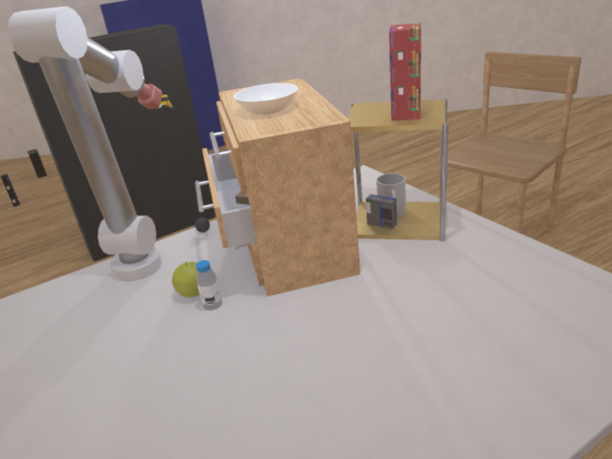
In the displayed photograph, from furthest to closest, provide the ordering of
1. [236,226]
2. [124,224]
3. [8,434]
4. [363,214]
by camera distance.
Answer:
[363,214], [124,224], [236,226], [8,434]

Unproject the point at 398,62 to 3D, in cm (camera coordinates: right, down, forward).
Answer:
(20.5, -36.9, 112.5)

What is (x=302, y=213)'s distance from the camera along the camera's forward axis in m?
1.082

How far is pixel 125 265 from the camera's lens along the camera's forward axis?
1277 millimetres

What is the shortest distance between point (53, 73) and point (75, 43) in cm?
7.4

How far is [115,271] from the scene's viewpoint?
1278 mm

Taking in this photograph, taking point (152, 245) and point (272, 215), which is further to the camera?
point (152, 245)

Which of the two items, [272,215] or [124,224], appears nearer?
[272,215]

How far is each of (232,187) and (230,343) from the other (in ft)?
1.596

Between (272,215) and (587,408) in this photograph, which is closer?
(587,408)

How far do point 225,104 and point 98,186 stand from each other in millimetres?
351

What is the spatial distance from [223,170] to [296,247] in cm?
40.9

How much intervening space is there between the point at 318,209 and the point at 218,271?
0.340 metres

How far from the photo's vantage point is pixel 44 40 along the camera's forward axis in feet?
3.167

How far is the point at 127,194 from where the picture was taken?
1215mm

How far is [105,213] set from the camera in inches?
47.55

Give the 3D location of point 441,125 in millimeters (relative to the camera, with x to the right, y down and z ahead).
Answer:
(302, -232, 1140)

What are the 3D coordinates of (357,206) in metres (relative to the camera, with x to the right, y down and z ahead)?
(0.152, -0.068, 1.496)

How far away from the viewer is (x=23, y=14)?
3.205ft

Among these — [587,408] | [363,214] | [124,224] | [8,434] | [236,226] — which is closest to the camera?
[587,408]

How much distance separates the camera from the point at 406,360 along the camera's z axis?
942 millimetres

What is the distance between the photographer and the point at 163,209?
2.883 metres

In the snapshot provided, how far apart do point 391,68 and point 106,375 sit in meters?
0.876
